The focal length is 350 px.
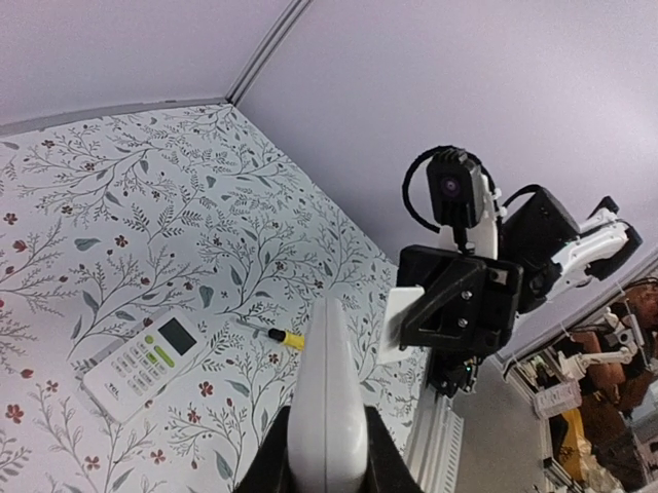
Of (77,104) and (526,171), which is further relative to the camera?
(526,171)

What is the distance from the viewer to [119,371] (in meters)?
0.27

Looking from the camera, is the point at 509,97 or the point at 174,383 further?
the point at 509,97

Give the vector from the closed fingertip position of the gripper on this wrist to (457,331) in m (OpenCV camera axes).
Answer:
(0.092, 0.011, 0.137)

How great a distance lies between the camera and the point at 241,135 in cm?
72.4

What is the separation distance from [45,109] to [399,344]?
570 mm

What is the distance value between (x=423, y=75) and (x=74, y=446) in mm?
822

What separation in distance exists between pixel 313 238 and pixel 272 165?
195 mm

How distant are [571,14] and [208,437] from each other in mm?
939

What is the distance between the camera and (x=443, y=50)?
0.64 m

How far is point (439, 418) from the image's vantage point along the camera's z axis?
533mm

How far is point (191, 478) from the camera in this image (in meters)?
0.26

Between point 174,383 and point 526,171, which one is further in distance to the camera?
point 526,171

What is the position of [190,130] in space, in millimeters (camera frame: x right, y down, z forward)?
(-257, -212, 611)

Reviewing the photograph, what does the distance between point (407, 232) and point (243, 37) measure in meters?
0.59

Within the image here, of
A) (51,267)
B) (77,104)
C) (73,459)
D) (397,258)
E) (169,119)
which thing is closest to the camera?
(73,459)

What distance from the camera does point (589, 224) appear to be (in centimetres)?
38.4

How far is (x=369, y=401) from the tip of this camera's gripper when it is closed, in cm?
42.0

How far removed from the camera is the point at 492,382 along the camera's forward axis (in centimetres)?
74.3

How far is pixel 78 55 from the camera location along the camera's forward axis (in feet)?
1.22

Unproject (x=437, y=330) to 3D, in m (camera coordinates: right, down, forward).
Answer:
(0.078, 0.062, 0.233)

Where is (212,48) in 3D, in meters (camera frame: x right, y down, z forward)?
(-0.235, -0.400, 0.623)

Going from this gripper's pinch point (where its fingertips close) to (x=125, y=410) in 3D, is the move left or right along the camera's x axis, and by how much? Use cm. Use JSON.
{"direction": "left", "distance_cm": 17.6}

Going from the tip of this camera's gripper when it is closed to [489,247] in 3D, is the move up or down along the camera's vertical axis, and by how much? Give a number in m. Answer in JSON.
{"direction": "up", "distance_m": 0.048}

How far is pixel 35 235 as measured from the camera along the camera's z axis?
29.3 centimetres

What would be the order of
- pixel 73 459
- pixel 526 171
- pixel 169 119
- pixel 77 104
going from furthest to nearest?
pixel 526 171 → pixel 169 119 → pixel 77 104 → pixel 73 459

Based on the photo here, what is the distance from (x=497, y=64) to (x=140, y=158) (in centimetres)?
69.9
